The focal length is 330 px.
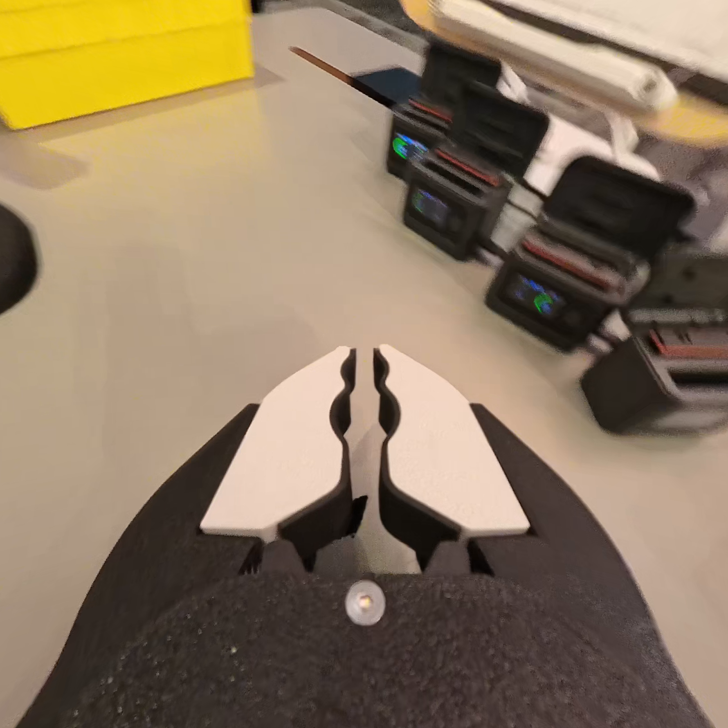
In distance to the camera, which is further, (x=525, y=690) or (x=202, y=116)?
(x=202, y=116)

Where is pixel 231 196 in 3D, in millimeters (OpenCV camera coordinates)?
(-117, -148, 296)

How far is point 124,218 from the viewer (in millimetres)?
267

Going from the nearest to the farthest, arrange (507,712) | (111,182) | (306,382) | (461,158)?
1. (507,712)
2. (306,382)
3. (461,158)
4. (111,182)

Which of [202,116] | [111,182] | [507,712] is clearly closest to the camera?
[507,712]

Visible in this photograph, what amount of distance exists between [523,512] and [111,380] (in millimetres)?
219

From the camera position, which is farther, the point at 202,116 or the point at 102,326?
the point at 202,116

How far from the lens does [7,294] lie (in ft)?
0.69

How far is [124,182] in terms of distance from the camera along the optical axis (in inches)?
11.53

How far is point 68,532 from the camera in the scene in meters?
0.15

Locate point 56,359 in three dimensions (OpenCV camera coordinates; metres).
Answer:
(-0.181, -0.002, 0.195)

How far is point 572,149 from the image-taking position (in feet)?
1.26

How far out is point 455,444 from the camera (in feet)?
0.27

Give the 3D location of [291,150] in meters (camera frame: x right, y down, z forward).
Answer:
(-0.075, -0.220, 0.347)

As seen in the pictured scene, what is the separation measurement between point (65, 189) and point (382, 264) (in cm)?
27.4

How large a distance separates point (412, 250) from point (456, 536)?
252 mm

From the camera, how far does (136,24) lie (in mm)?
329

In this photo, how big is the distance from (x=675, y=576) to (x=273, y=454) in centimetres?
21.2

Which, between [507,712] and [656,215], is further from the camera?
[656,215]

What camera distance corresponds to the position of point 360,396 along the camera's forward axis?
0.20m

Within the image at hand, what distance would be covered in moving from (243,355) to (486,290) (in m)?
0.17

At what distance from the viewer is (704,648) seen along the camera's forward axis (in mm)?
145

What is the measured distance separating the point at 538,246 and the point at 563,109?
280.6cm
